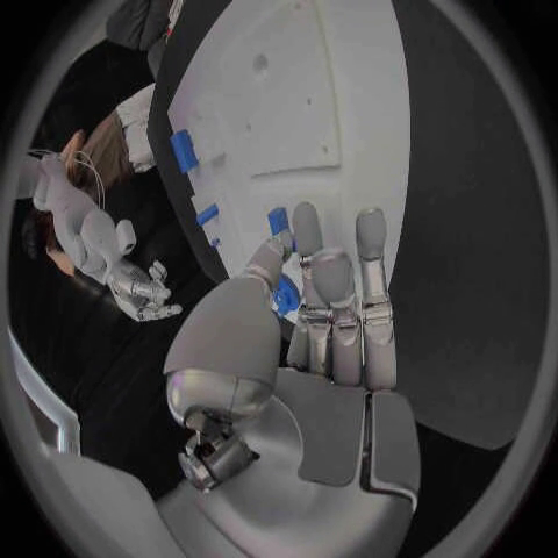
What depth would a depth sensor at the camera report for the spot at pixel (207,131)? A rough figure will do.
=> 0.16 m
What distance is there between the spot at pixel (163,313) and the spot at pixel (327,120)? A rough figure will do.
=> 0.37 m
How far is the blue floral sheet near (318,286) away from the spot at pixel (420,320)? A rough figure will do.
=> I don't see a blue floral sheet.
